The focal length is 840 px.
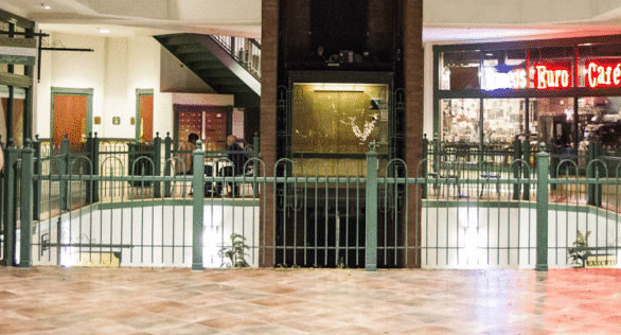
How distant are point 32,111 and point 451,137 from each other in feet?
36.8

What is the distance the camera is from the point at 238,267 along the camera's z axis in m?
9.33

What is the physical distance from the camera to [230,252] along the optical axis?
38.2ft

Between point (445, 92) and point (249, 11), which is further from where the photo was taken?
point (445, 92)

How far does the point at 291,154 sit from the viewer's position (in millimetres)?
13279

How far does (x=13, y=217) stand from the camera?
30.4ft

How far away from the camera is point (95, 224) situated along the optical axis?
50.8ft

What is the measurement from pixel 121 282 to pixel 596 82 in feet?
52.0

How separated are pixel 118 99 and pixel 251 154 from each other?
1036cm

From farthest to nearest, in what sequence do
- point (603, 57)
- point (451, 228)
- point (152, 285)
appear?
point (603, 57)
point (451, 228)
point (152, 285)

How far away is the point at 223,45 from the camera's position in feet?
72.1

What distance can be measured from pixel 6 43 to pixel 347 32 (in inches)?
303

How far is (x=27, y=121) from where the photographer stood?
19004 mm

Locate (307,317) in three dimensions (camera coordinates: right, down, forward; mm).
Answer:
(-19, 1213, 6817)

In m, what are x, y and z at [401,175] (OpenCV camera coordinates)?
(1.46, 0.13, 13.55)

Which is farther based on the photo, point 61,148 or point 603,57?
point 603,57

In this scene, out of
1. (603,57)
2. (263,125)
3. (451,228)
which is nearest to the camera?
(263,125)

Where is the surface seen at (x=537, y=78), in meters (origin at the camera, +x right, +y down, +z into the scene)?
(6.06, -2.35, 22.34)

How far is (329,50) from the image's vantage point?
539 inches

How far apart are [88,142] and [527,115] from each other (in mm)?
12457

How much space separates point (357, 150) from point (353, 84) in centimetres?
103

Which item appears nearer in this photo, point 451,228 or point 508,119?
point 451,228

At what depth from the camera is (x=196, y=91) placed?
24218 mm
